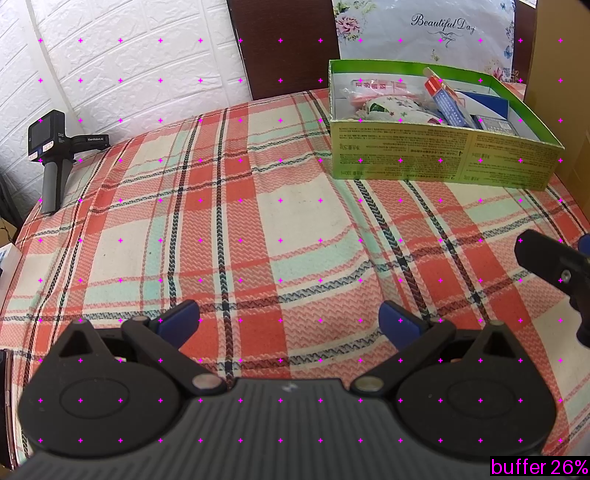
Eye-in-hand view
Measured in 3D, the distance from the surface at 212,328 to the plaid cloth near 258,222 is 10.8 cm.
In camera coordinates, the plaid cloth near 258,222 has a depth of 25.9 cm.
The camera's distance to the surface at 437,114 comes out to 25.6 cm.
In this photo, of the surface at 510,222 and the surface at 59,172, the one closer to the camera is the surface at 510,222.
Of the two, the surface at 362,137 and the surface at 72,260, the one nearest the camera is the surface at 362,137.
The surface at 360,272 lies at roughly 20.1 cm from the camera.
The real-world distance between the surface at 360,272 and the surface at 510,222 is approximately 17.3 cm.
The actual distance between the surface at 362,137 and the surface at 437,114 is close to 11.7 cm.
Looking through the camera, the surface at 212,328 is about 19.7 cm away.
